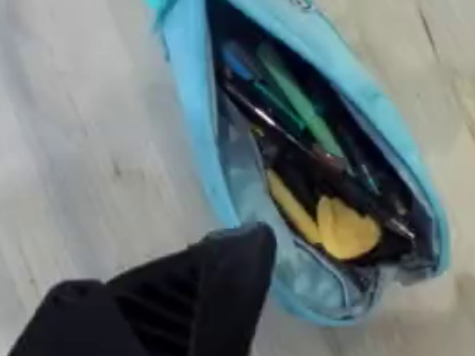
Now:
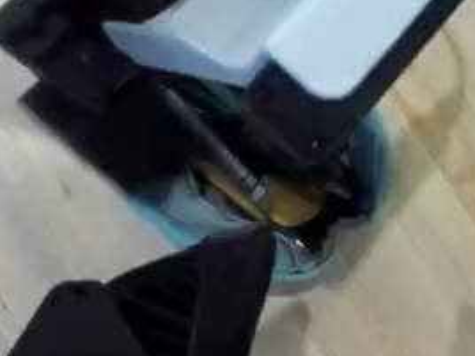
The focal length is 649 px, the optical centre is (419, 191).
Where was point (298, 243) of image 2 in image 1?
[348, 279]
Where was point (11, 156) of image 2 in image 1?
[67, 124]
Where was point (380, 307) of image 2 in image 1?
[413, 353]
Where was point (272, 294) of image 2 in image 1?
[305, 319]
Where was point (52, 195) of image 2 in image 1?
[101, 172]
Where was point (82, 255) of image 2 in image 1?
[120, 241]
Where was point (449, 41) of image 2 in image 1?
out of view
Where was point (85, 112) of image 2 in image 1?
moved
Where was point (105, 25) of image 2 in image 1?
moved
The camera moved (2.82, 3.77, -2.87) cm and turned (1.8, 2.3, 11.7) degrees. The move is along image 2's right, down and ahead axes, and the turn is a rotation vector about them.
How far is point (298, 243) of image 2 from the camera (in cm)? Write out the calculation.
Match in image 1: (348, 279)
Lens distortion: small
Without the rotation = (348, 279) rotated by (-1.8, -2.3, -11.7) degrees = (343, 316)
Parallax in y = 316 - 243 = 73 px
Pixels from centre = 316 - 191 = 125 px
Depth = (focal length * move down - pixels from centre * move ahead) / parallax = (649 * 3.77 - 125 * (-2.87)) / 73 = (2446.73 - (-358.75)) / 73 = 2805.48 / 73 = 38.4 cm
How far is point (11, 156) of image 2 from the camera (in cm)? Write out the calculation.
Match in image 1: (67, 124)
Lens distortion: small
Without the rotation = (67, 124) rotated by (-1.8, -2.3, -11.7) degrees = (29, 220)
Parallax in y = 220 - 156 = 64 px
Pixels from centre = 220 - 191 = 29 px
Depth = (focal length * move down - pixels from centre * move ahead) / parallax = (649 * 3.77 - 29 * (-2.87)) / 64 = (2446.73 - (-83.23)) / 64 = 2529.96 / 64 = 39.5 cm
